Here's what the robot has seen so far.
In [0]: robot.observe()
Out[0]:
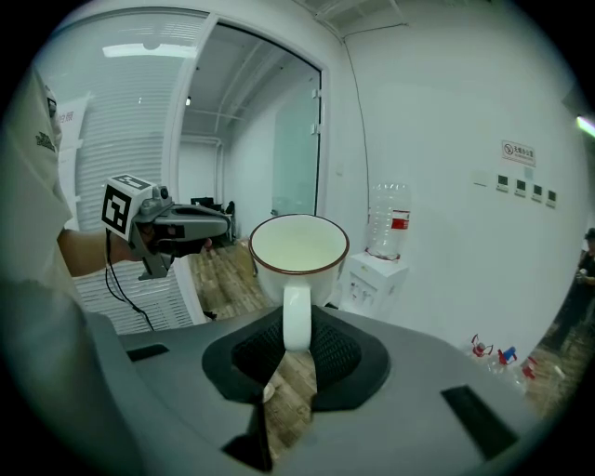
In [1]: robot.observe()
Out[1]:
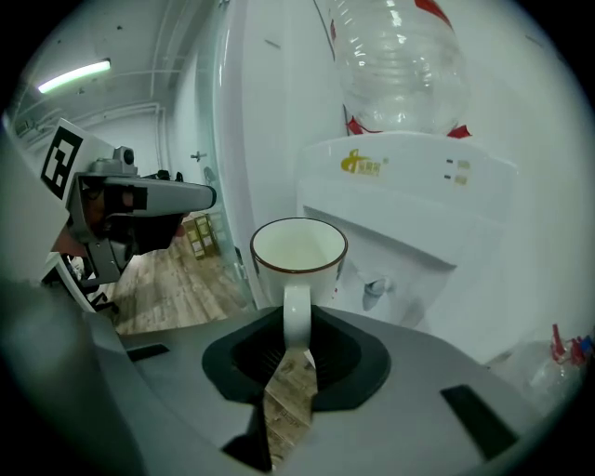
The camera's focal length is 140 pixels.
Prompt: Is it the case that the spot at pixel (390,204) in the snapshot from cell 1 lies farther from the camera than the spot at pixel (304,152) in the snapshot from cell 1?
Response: no

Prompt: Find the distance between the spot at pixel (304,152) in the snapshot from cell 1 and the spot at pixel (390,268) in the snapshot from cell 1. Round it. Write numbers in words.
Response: twenty-two centimetres

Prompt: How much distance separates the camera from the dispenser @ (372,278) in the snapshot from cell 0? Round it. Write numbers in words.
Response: seventy-four centimetres

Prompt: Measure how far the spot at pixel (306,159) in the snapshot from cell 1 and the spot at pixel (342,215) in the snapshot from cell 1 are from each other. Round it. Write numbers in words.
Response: twelve centimetres

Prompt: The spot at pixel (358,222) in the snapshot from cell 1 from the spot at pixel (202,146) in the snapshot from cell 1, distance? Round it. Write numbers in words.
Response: ninety-seven centimetres

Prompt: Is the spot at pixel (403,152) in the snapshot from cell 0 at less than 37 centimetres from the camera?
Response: no

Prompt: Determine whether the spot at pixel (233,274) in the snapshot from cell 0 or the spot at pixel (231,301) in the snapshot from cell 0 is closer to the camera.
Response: the spot at pixel (231,301) in the snapshot from cell 0

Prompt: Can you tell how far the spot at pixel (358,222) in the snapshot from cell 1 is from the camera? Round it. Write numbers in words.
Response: seventeen centimetres

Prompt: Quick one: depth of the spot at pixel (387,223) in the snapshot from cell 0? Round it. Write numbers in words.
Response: sixty-nine centimetres

